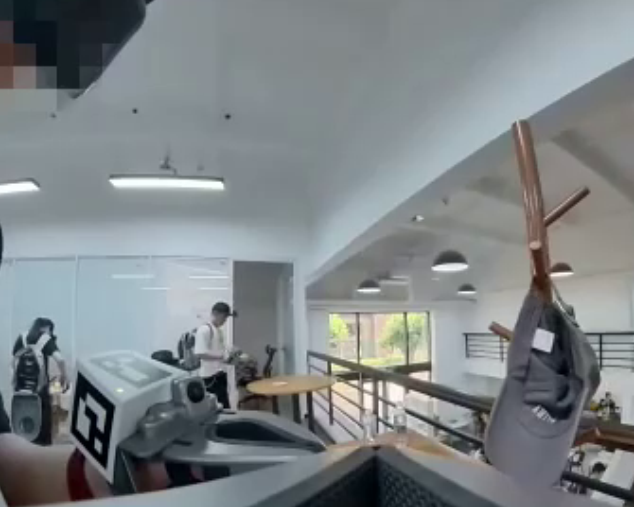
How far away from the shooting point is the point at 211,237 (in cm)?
404.1

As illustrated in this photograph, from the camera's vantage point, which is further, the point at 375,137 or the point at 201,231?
the point at 201,231

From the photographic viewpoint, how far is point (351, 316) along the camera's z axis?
20.104 ft

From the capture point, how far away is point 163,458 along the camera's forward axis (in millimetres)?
158

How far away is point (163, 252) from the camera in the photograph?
12.654 ft

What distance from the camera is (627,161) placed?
8.853 feet

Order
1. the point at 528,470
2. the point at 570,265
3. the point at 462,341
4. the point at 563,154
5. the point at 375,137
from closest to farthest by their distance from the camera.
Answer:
1. the point at 528,470
2. the point at 375,137
3. the point at 563,154
4. the point at 570,265
5. the point at 462,341

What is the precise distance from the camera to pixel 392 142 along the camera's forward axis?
212.2 cm

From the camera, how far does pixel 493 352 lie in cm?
622.5

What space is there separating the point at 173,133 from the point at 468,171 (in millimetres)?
3405

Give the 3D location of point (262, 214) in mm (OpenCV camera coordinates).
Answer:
(-791, -563, 4272)

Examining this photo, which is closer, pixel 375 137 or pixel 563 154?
pixel 375 137

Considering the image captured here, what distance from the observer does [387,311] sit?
6.344 m

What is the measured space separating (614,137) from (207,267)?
567.1cm

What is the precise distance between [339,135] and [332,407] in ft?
10.939

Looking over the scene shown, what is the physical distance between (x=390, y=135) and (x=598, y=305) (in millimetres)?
5588

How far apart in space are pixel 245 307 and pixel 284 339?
822 mm

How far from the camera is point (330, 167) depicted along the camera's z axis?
3649 mm

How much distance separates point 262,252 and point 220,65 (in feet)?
7.795

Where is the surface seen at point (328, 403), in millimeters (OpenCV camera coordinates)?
(90, 1909, 3349)

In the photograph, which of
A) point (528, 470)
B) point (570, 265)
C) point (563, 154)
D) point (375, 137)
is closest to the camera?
point (528, 470)

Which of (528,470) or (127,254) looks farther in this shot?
(127,254)

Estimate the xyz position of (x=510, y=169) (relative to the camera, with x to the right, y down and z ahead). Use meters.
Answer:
(2.762, -1.378, 3.665)
